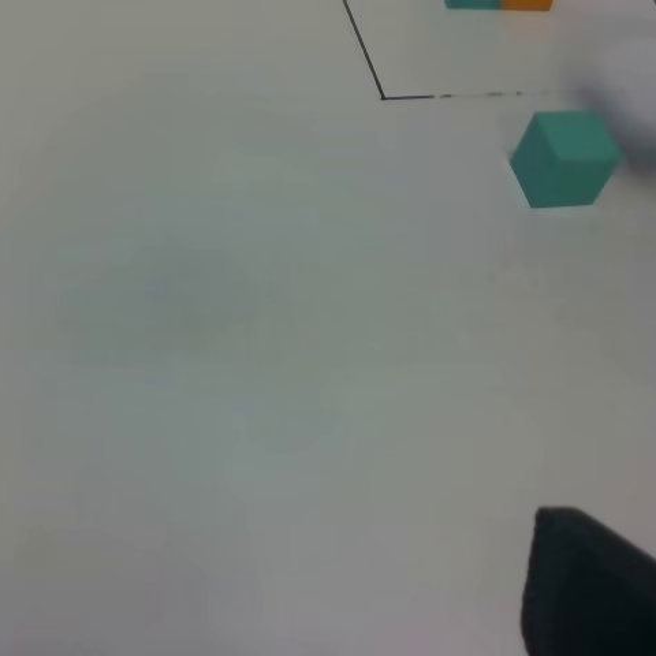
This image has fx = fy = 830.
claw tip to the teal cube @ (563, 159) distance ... 41 cm
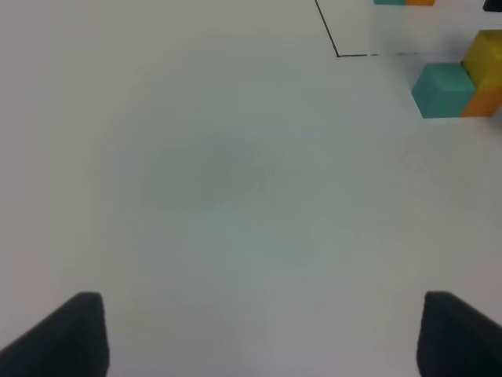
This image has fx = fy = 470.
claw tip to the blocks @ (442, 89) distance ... 41 cm
